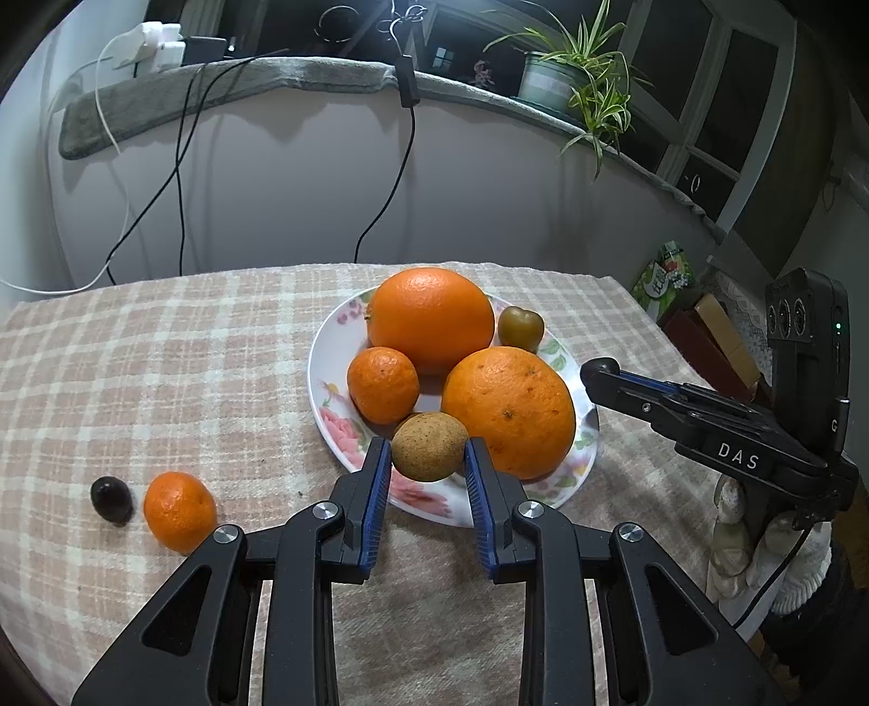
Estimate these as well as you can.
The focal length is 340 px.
> Should a gripper that must stay clear of the small mandarin @ 383,384 avoid moving right from the green-brown fruit @ 520,327, as seen by the camera?
no
> To make the centring error on the checked cloth @ 163,353 worse, should the camera be rotated right or left?
right
> To narrow the gap between the green-brown fruit @ 520,327 and the small mandarin @ 383,384 by nudging only the small mandarin @ 383,384, which side of the small mandarin @ 383,384 do you touch, left or right, in the camera's view?
left
